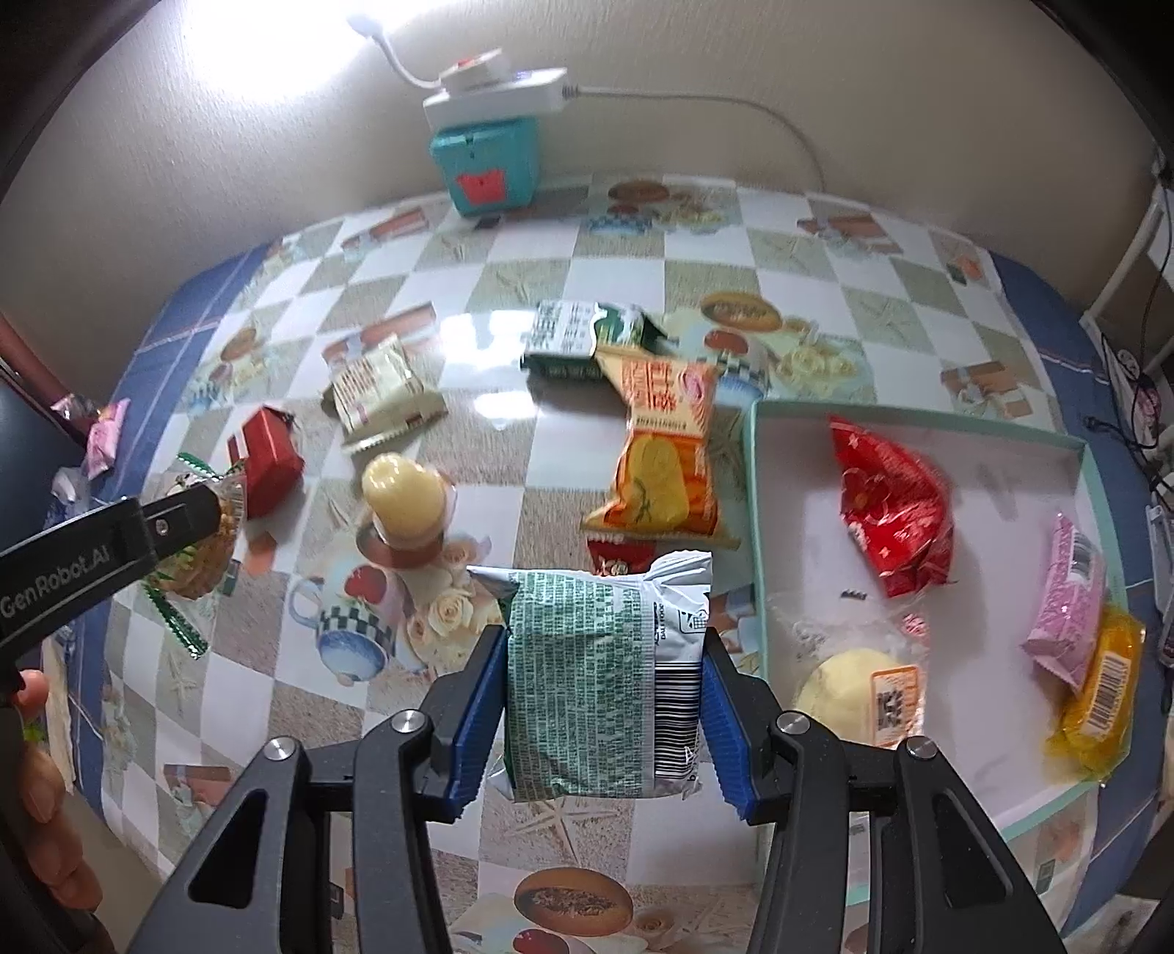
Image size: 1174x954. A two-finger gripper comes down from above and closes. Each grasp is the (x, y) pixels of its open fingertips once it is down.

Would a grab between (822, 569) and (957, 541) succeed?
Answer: Yes

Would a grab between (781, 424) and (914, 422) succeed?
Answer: No

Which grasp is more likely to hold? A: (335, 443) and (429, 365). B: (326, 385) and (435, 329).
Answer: A

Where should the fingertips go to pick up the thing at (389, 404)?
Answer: [[334, 436], [431, 363]]

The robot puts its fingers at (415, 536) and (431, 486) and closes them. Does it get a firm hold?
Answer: No

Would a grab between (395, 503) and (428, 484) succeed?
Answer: No

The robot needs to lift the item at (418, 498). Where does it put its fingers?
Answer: [[373, 553], [451, 462]]

